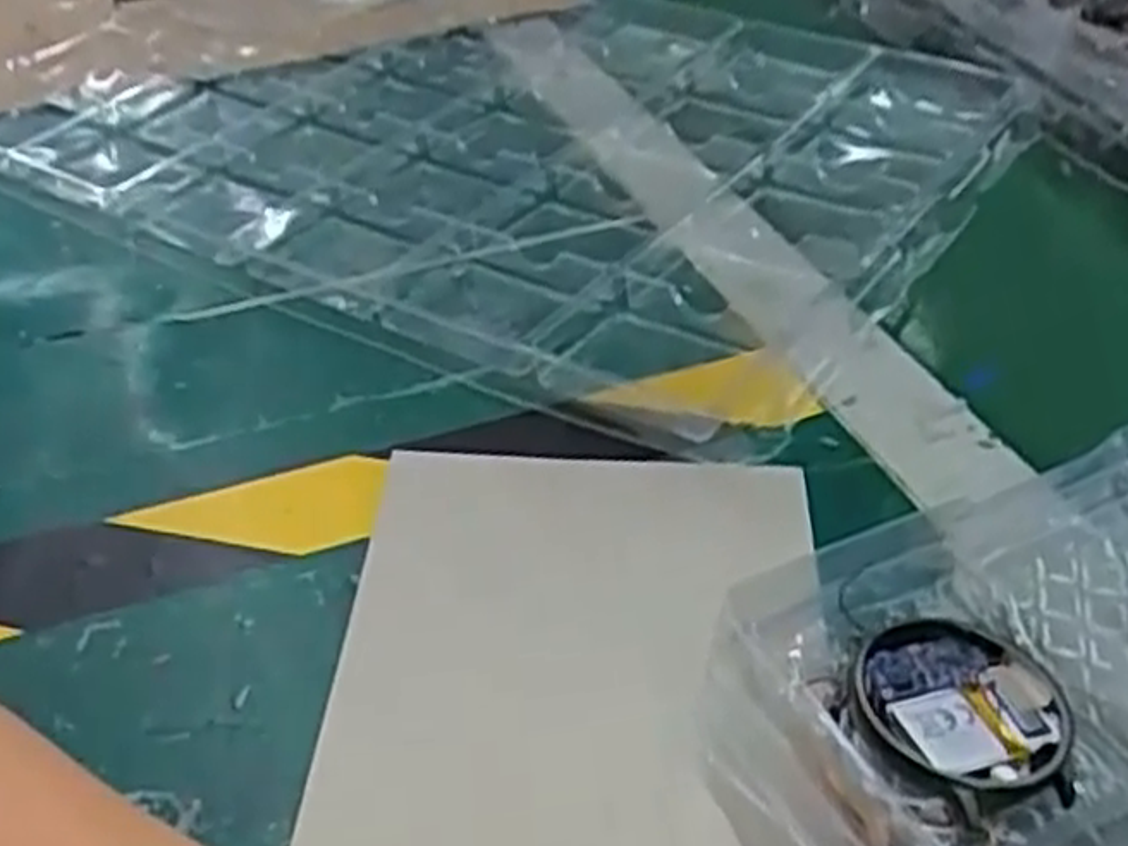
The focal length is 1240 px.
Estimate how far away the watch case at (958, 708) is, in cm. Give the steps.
Endpoints: (869, 640), (1073, 804)
Real size ≈ 5.5 cm
Size in the image = √((1073 - 869)² + (804 - 640)²) = 262 px
Distance = focal length × real size / size in the image = 1240 × 5.5 / 262 = 26.0 cm
